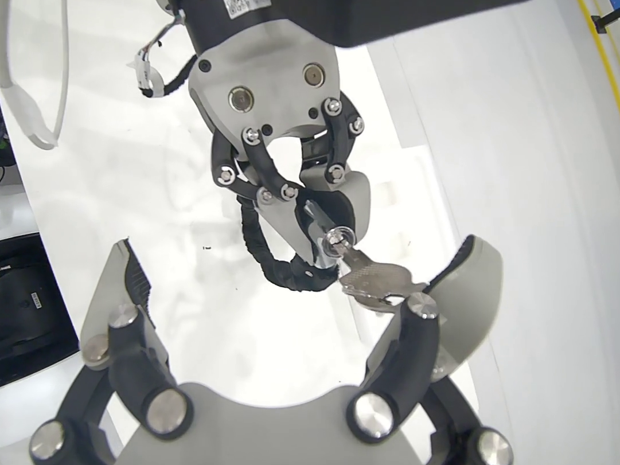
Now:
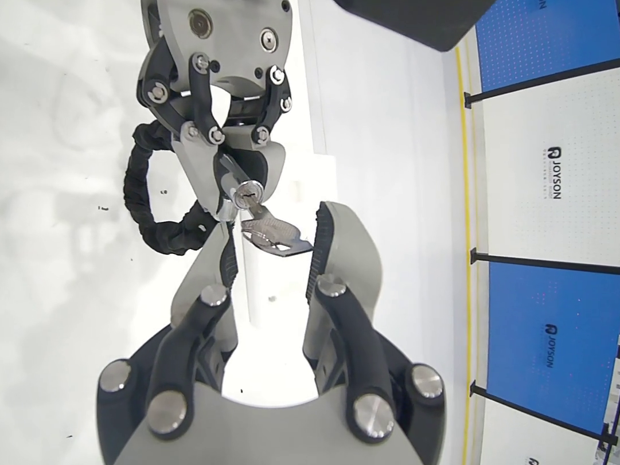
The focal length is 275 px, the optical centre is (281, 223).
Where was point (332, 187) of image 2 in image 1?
[432, 181]
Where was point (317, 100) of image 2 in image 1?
[402, 84]
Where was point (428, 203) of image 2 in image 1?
[578, 164]
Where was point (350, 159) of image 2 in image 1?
[457, 137]
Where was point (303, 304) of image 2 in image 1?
hidden
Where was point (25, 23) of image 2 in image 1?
[126, 117]
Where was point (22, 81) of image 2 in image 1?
[134, 163]
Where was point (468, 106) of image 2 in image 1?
[601, 30]
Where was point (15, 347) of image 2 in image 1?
hidden
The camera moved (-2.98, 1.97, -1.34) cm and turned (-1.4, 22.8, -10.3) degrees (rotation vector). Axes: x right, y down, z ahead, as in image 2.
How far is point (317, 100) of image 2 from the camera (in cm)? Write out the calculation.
In image 1: (402, 84)
Lens distortion: small
Without the rotation = (402, 84) rotated by (1.4, -22.8, 10.3) degrees = (308, 102)
Parallax in x = 308 - 317 = -9 px, too small to triangulate
Depth ≈ 140.1 cm
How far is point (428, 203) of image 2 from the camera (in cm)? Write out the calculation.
In image 1: (578, 164)
Lens distortion: too large to triangulate
Depth ≈ 215.2 cm
